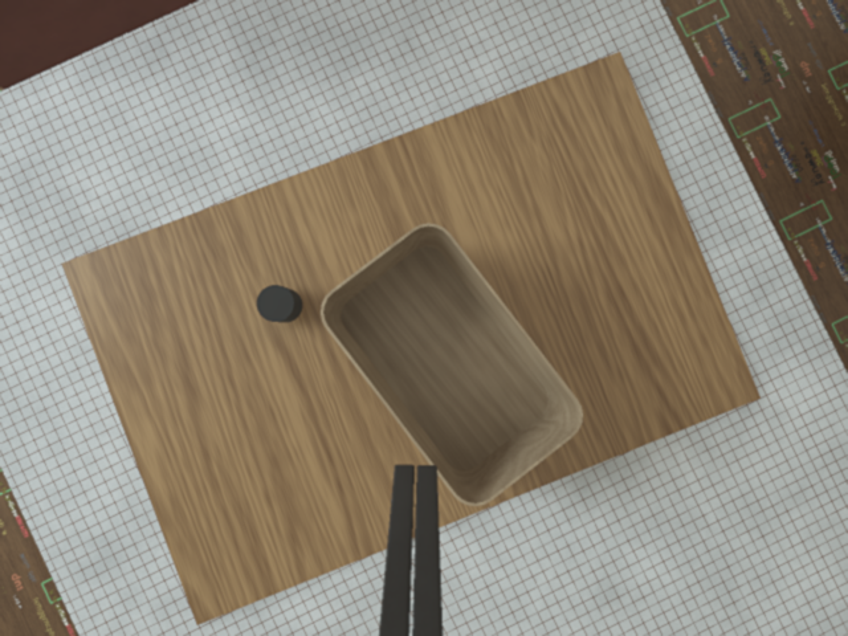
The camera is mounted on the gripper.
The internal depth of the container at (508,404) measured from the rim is 69 mm.
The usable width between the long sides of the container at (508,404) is 88 mm.
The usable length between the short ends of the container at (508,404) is 150 mm.
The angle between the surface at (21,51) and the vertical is 0°.
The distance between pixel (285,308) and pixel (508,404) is 170 mm.
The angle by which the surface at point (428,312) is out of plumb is 90°.
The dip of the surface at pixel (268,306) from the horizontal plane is 0°.
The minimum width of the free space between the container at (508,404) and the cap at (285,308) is 27 mm.
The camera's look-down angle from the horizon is 88°.
